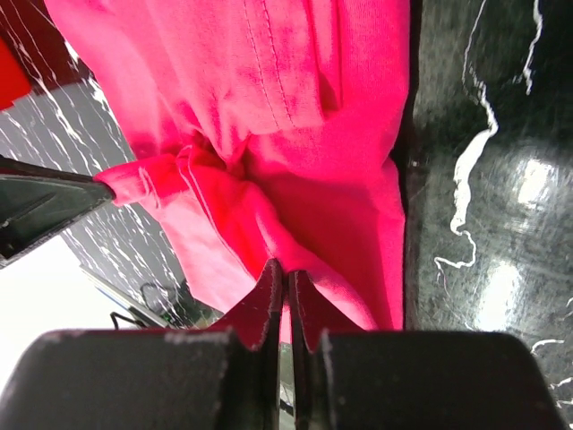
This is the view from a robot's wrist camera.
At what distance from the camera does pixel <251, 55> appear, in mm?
about 128 millimetres
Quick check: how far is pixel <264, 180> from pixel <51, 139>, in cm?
about 33.7 centimetres
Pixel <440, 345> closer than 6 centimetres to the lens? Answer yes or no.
yes
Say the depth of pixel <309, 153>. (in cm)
about 15.2 centimetres
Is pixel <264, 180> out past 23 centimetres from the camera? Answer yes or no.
no
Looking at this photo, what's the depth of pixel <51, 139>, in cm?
about 38.8 centimetres
